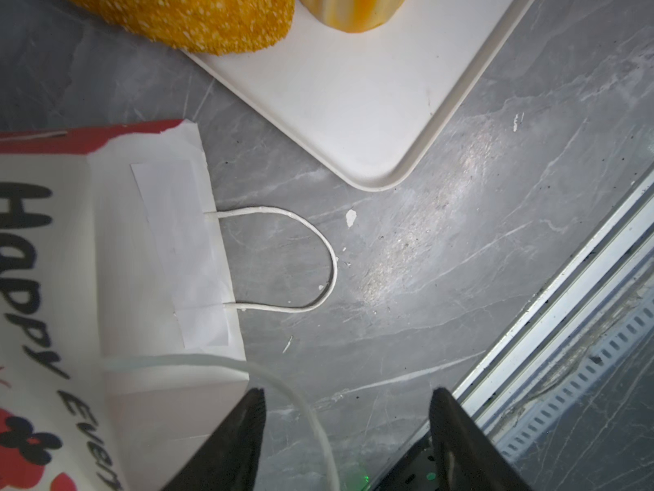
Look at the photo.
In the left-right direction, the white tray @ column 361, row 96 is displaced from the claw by 1.1cm to the right.
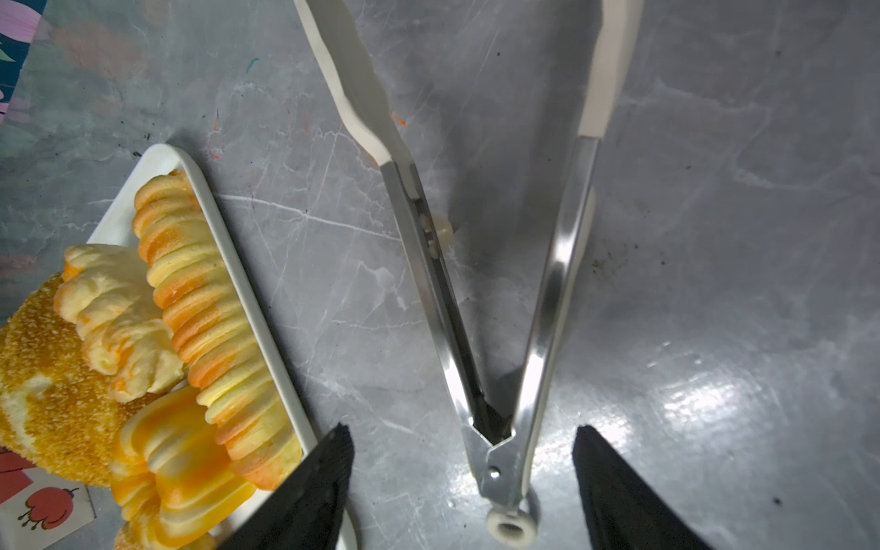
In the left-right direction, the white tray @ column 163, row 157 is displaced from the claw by 20.8cm to the left.
